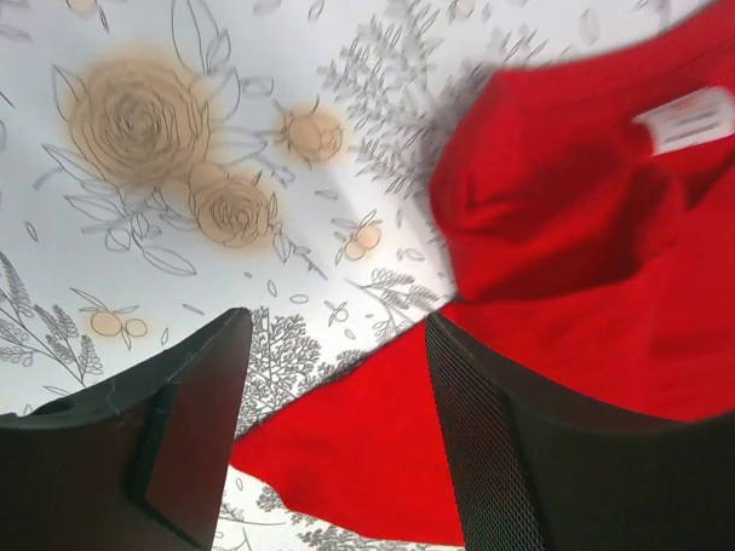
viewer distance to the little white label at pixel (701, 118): 16.2 cm
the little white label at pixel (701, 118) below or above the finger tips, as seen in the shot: above
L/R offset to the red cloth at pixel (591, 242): 9.1 cm to the right
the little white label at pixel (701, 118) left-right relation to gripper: right
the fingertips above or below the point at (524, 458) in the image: above
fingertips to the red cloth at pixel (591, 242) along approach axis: 3.2 cm
